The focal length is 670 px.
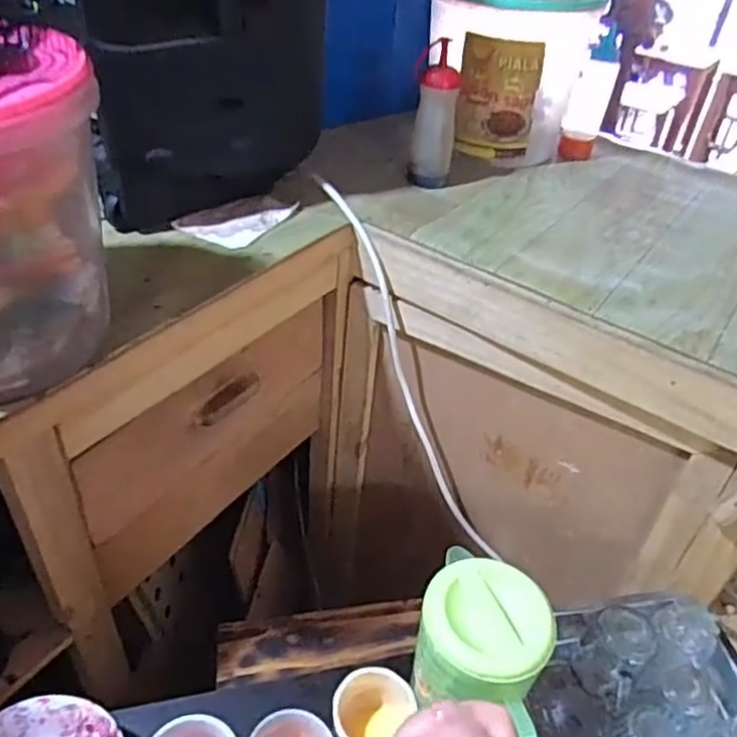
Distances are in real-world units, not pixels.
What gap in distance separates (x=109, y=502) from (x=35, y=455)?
13.0 cm

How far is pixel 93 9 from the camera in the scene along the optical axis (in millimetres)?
642

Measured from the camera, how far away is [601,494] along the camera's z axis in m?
0.858

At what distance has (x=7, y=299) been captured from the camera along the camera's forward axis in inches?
20.18

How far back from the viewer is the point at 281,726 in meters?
0.625

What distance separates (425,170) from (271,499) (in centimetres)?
57.2

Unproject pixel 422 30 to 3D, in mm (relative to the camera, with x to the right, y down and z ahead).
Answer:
(87, -545, 1083)

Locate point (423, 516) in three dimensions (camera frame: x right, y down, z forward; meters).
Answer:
(0.089, 0.240, 1.091)

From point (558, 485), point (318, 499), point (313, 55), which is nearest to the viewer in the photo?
point (313, 55)

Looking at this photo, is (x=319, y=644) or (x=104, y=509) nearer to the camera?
(x=104, y=509)

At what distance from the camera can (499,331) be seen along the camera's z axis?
80.7 centimetres

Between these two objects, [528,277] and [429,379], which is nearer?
[528,277]

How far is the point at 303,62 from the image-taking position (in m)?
0.787

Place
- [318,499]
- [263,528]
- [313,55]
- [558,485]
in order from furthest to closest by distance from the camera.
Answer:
[318,499], [263,528], [558,485], [313,55]

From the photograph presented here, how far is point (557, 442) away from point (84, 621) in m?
0.603

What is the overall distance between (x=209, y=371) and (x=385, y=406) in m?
0.312

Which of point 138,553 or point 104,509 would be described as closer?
point 104,509

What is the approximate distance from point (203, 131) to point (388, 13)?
45.1 centimetres

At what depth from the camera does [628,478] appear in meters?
0.827

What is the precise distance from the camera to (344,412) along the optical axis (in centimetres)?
103.2

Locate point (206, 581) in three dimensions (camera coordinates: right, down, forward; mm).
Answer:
(-255, 336, 1058)

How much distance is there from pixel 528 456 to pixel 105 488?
529 millimetres

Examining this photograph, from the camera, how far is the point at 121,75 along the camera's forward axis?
26.93 inches
